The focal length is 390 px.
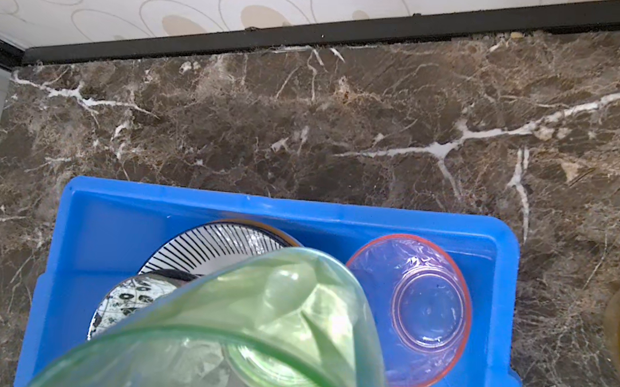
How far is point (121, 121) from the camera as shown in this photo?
0.51m

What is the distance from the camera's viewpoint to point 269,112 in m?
0.41

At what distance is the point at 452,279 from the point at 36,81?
2.014 feet

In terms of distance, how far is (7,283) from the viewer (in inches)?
21.89

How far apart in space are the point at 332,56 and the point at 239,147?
0.13m

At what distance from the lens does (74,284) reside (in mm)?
371

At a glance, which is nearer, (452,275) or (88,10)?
(452,275)

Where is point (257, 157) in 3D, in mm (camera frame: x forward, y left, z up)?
(409, 47, 33)

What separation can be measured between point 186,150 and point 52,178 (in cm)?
20.4

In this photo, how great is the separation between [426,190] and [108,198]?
275mm

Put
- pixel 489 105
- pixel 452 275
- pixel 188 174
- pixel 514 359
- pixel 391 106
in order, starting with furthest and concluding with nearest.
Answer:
pixel 188 174
pixel 391 106
pixel 489 105
pixel 514 359
pixel 452 275

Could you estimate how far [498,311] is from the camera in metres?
0.19

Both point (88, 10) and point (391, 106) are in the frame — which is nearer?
point (391, 106)

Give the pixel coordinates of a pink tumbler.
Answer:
[414, 316]

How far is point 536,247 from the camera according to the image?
0.27m

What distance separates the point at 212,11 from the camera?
0.47 meters

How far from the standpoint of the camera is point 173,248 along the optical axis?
347 millimetres

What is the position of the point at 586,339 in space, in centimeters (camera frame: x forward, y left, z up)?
(23.7, -19.8, -9.8)
